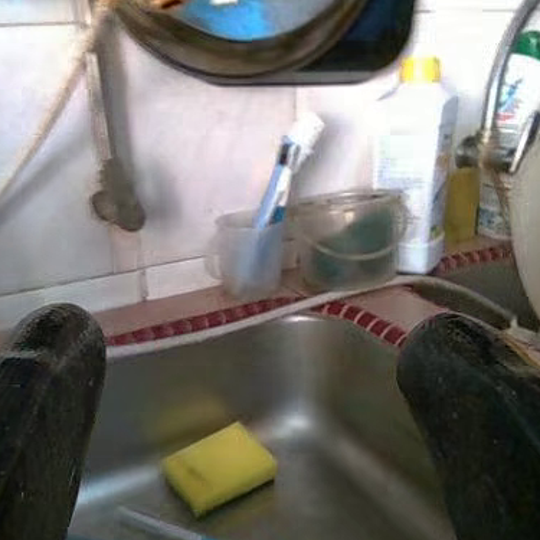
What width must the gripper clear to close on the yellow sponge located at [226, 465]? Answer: It's about 65 millimeters across.
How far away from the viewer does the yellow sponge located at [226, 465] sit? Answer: 559 millimeters.
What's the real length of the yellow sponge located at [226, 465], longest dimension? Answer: It's about 95 millimeters long.
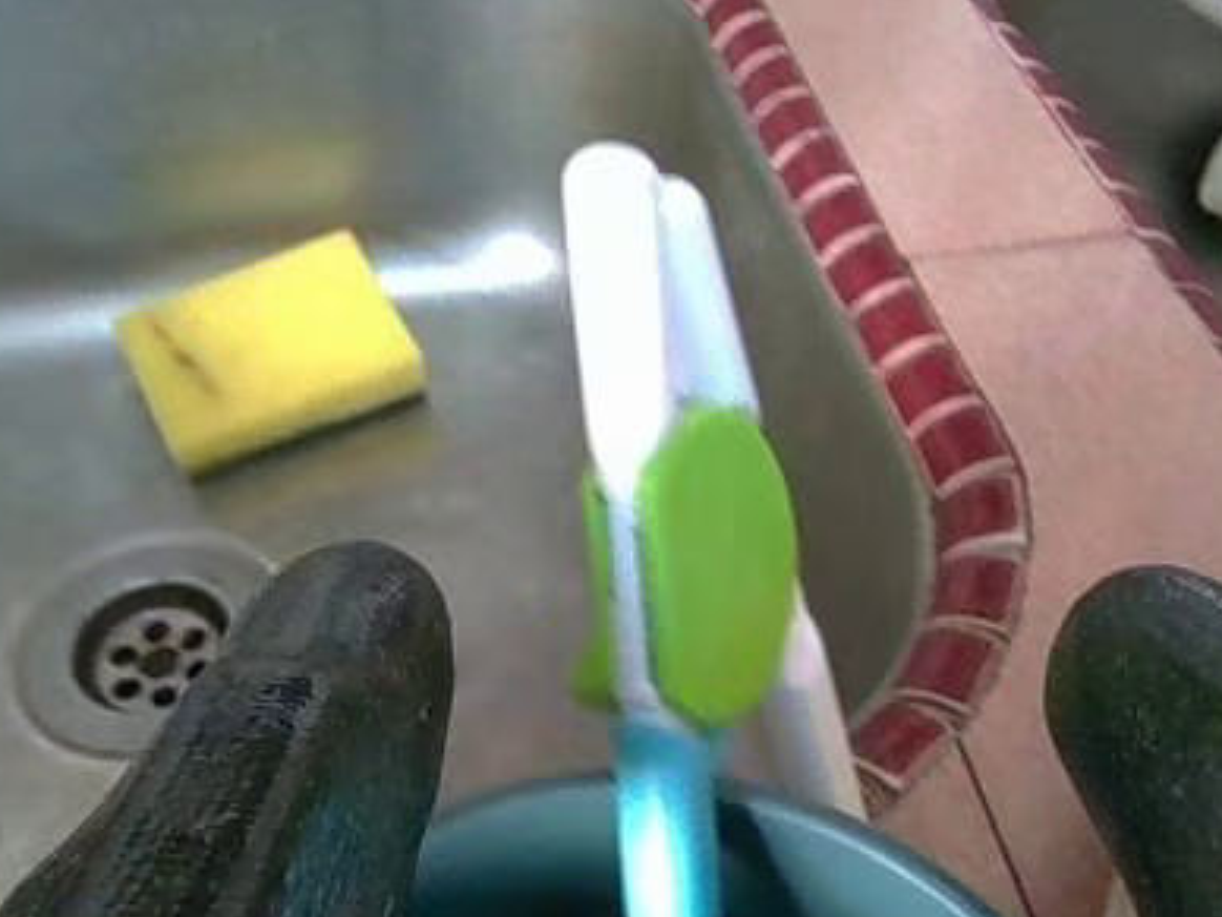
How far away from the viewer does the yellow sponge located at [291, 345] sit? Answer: 453 millimeters.
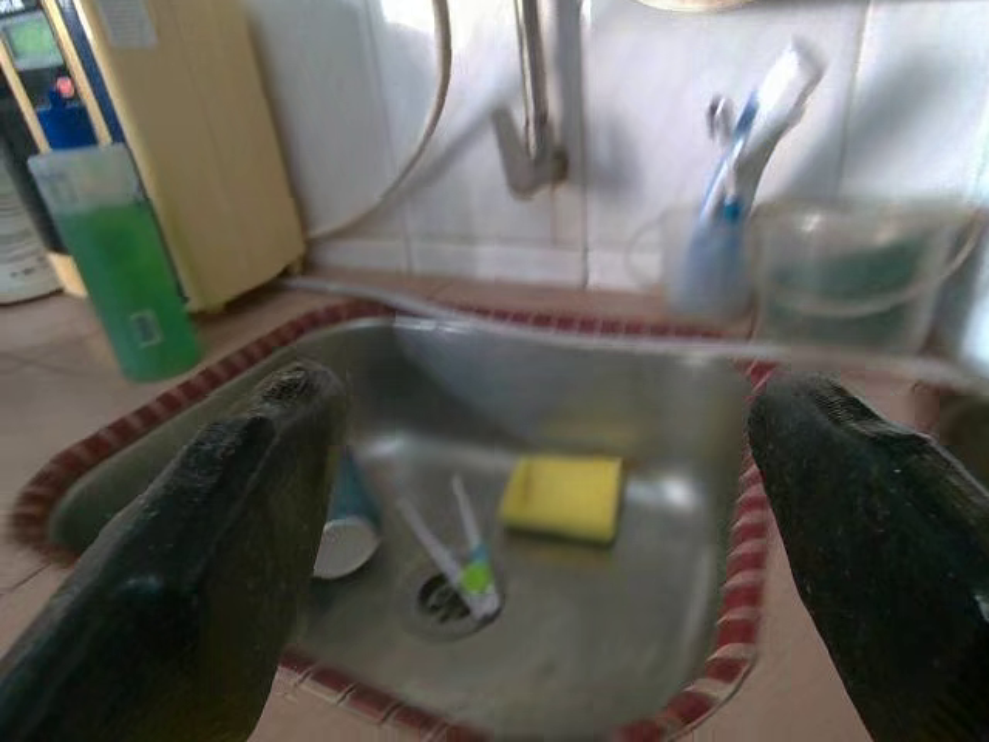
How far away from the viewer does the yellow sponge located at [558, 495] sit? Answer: 513 millimeters.
